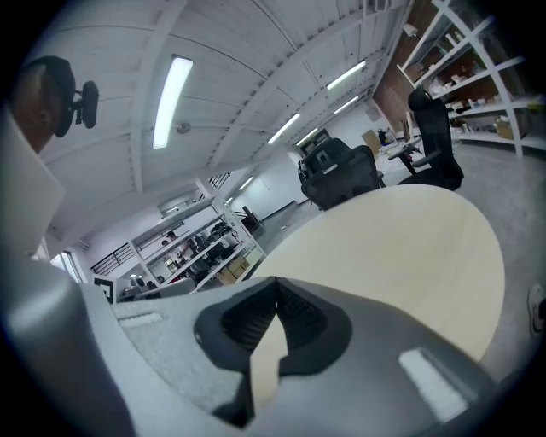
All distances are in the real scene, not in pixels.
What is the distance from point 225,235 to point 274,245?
4.582 ft

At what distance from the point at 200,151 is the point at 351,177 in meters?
2.904

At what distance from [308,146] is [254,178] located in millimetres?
2578

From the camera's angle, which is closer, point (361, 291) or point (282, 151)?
point (361, 291)

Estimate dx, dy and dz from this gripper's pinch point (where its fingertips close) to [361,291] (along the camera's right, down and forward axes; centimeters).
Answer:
(20.1, 12.3, 13.7)

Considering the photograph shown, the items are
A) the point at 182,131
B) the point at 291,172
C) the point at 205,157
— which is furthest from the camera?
the point at 291,172

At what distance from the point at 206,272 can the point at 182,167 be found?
7.389 ft

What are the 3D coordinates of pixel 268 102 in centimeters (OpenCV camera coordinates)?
(-19.3, -239.1, 223.7)

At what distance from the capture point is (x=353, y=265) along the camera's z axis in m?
0.332

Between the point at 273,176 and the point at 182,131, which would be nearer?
the point at 182,131

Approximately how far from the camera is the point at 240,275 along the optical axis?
88.39 inches

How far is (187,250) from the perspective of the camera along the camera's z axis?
2320 mm

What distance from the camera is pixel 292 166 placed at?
4.645 meters

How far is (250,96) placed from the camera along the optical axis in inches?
70.94

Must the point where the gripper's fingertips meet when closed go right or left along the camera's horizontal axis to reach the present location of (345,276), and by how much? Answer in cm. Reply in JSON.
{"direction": "right", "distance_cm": 19.5}

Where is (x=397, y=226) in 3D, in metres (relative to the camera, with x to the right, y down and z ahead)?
(0.374, 0.035, 0.319)

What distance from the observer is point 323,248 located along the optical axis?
0.512m

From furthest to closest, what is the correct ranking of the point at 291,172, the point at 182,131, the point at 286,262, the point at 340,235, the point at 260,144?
the point at 291,172 → the point at 260,144 → the point at 182,131 → the point at 286,262 → the point at 340,235

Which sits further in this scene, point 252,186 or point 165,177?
point 252,186

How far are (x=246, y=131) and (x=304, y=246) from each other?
3217 millimetres

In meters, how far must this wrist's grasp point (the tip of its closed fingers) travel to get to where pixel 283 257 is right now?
0.601

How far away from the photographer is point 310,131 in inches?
179.10

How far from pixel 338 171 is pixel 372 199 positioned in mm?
241

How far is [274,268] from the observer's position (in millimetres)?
628

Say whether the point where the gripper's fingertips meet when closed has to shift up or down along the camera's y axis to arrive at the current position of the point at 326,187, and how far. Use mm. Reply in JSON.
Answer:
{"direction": "up", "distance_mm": 227}

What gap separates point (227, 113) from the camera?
1906 mm

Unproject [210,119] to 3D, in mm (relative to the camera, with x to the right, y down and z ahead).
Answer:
(-1141, -1640, 1759)
